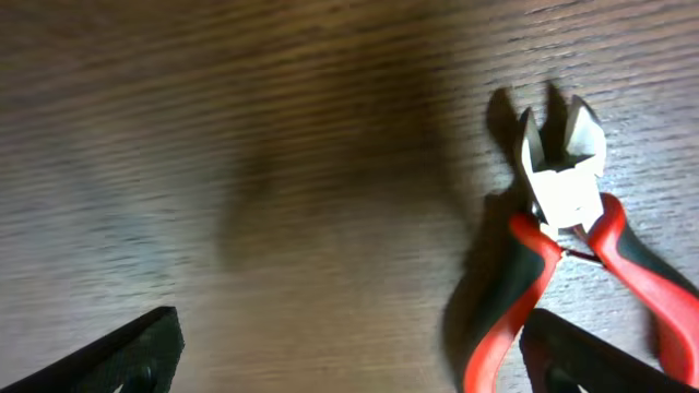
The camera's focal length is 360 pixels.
Prompt: Looking at this photo, what's the depth of the surface at (220,221)? Reply in plain English.
Response: The surface at (220,221) sits about 10.1 cm away.

Prompt: Looking at this photo, what's the depth of the surface at (50,119)? Reply in plain English.
Response: The surface at (50,119) sits about 8.9 cm away.

Prompt: Looking at this photo, what's the depth of the surface at (460,288)? Reply in plain English.
Response: The surface at (460,288) sits about 10.8 cm away.

Prompt: Looking at this photo, what's the depth of the surface at (347,145)? Reply in plain English.
Response: The surface at (347,145) sits about 8.8 cm away.

Prompt: Looking at this photo, what's the depth of the surface at (169,257)? Reply in plain English.
Response: The surface at (169,257) sits about 10.8 cm away.

Prompt: Looking at this photo, what's the depth of the surface at (46,97)? Reply in plain English.
Response: The surface at (46,97) sits about 8.6 cm away.

Prompt: What is the distance between the camera and the surface at (422,317)? Reply in plain English.
Response: 11.5 cm from the camera.

